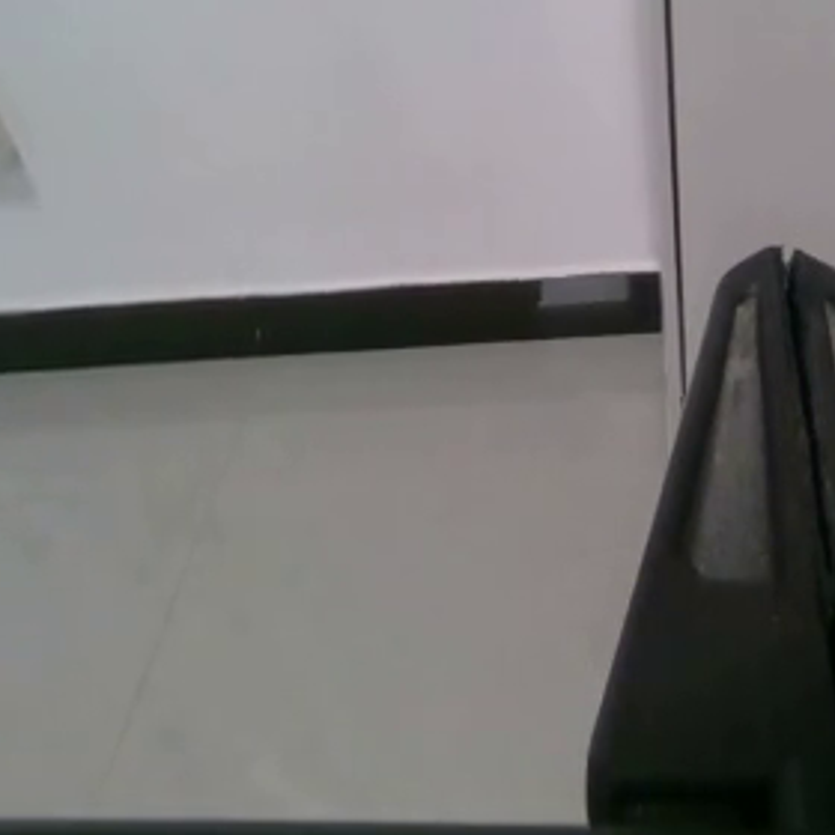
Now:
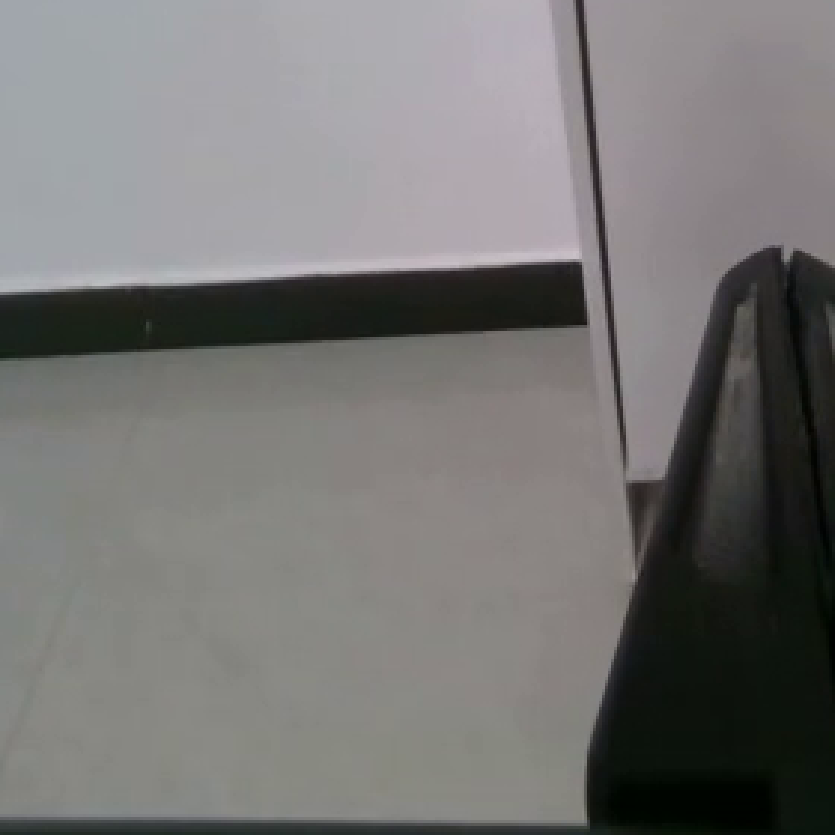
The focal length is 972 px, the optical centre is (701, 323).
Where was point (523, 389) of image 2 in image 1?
[585, 379]
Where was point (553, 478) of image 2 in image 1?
[615, 449]
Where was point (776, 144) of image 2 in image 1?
[815, 109]
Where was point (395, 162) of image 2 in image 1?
[483, 182]
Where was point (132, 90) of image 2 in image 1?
[274, 122]
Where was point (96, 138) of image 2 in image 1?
[239, 163]
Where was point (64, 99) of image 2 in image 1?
[217, 130]
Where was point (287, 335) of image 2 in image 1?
[380, 340]
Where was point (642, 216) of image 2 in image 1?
[714, 168]
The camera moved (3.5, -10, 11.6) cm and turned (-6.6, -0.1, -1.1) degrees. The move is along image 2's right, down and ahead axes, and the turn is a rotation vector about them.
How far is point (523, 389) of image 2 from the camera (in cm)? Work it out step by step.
Match in image 1: (585, 379)
Lens distortion: small
Corrected for the turn = (585, 379) rotated by (6.6, 0.1, 1.1) degrees = (587, 265)
Disparity in y = 265 − 389 = -124 px
Pixels from centre = 265 − 323 = -58 px
Depth = (focal length × move down − pixels from centre × move ahead) / disparity = (972 × (-10) − (-58) × 11.6) / (-124) = (-9720 − (-672.8)) / (-124) = -9047.2 / (-124) = 73.0 cm
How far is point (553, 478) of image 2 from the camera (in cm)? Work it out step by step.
Match in image 1: (615, 449)
Lens distortion: small
Corrected for the turn = (615, 449) rotated by (6.6, 0.1, 1.1) degrees = (616, 335)
Disparity in y = 335 − 478 = -143 px
Pixels from centre = 335 − 323 = 12 px
Depth = (focal length × move down − pixels from centre × move ahead) / disparity = (972 × (-10) − 12 × 11.6) / (-143) = (-9720 − 139.2) / (-143) = -9859.2 / (-143) = 68.9 cm
